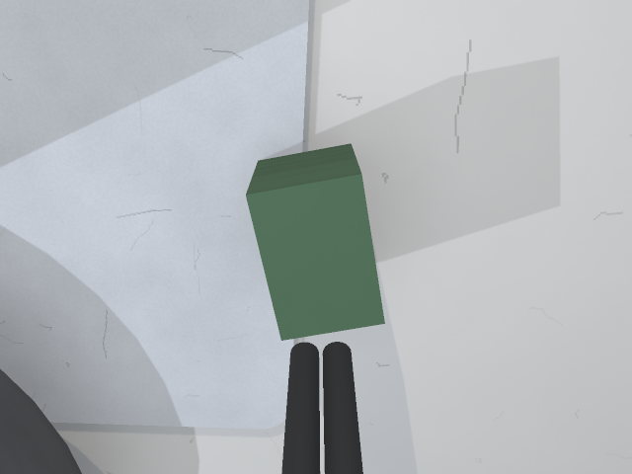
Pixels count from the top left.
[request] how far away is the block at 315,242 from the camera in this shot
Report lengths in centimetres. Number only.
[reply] 15
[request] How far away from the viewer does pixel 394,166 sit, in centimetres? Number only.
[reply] 19
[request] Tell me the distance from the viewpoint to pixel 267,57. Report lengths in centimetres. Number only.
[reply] 17
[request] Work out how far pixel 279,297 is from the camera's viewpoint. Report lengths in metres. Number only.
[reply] 0.16
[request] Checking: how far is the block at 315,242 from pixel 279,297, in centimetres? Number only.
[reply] 2
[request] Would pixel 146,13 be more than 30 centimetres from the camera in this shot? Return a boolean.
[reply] false
